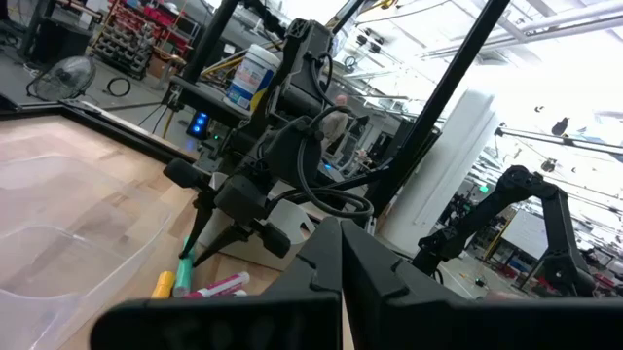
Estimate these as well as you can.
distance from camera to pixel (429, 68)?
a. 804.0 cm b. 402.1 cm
b

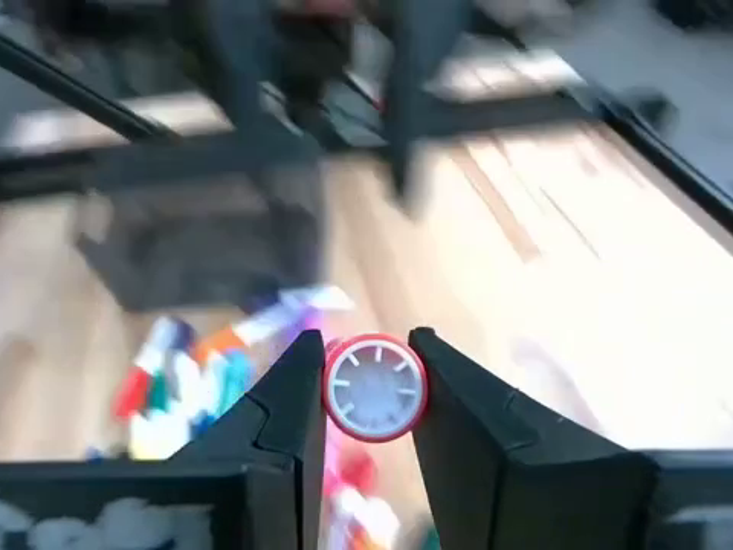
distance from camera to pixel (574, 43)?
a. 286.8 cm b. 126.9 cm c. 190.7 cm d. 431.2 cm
a

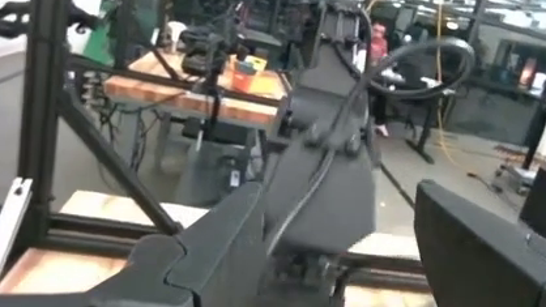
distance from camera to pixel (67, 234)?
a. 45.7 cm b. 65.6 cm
b

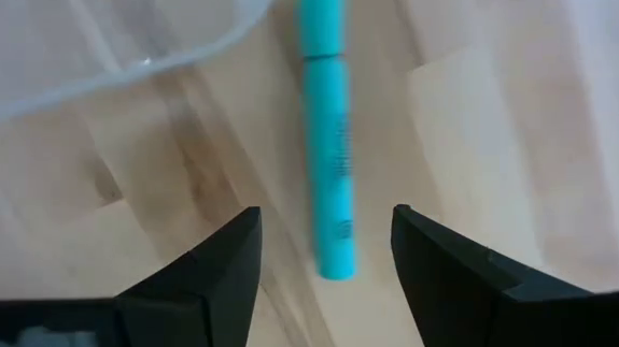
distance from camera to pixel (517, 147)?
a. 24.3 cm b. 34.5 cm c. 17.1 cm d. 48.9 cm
c

